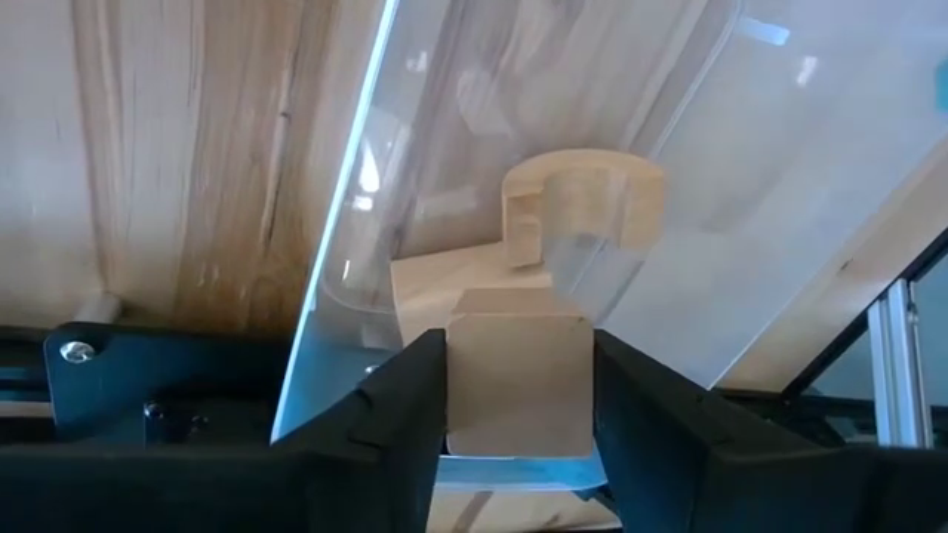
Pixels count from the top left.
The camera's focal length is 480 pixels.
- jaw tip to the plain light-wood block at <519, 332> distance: 1.5 cm.
